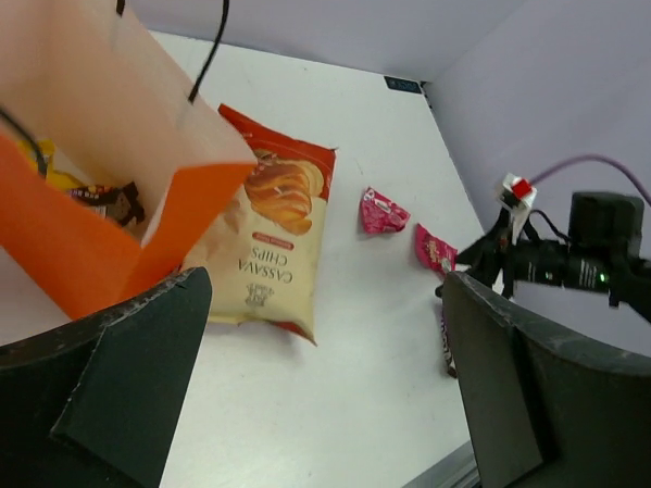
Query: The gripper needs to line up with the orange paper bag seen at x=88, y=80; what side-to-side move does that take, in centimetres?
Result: 20.7 cm left.
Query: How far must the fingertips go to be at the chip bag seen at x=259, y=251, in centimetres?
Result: 33.4 cm.
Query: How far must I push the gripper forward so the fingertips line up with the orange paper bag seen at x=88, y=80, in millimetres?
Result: 238 mm.
